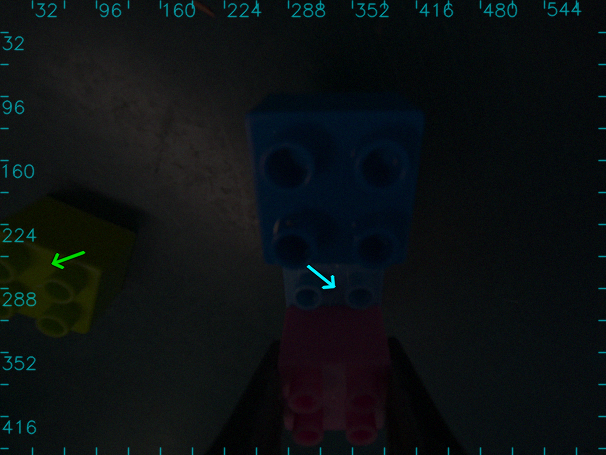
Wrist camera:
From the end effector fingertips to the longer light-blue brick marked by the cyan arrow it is 0.03 meters.
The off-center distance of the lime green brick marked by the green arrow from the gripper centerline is 0.09 meters to the left.
